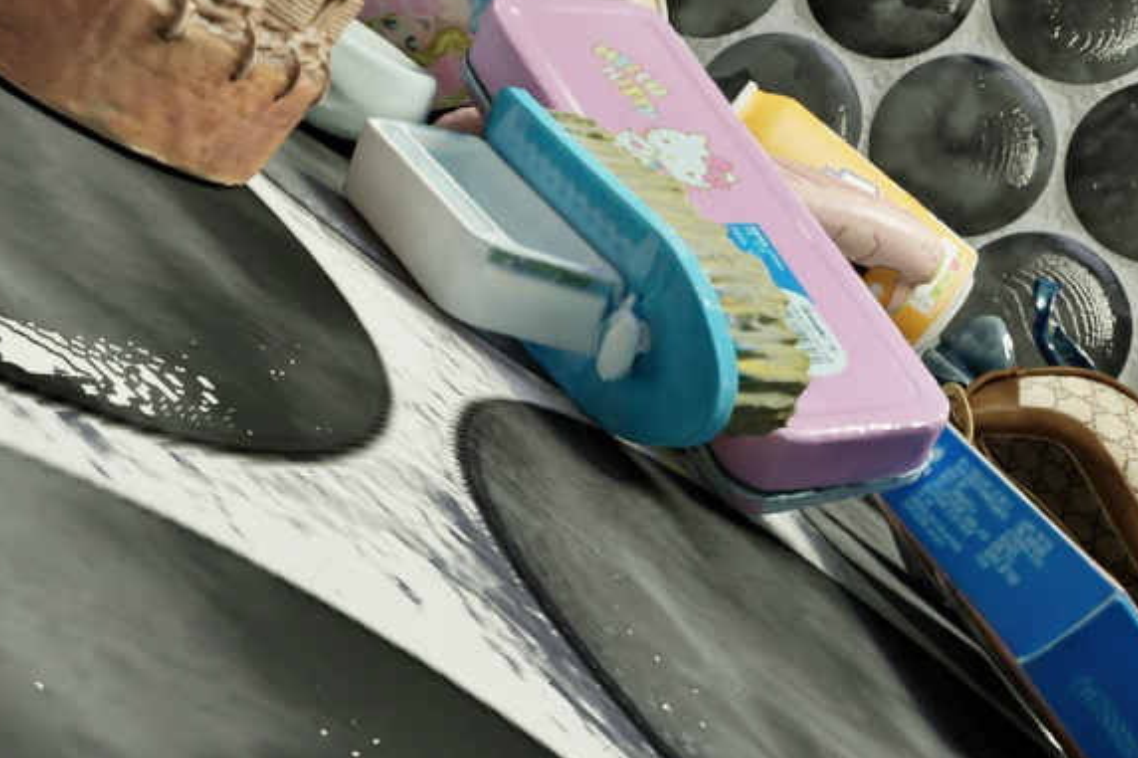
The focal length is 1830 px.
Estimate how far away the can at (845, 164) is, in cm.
87.5
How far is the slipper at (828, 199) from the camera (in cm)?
67.0
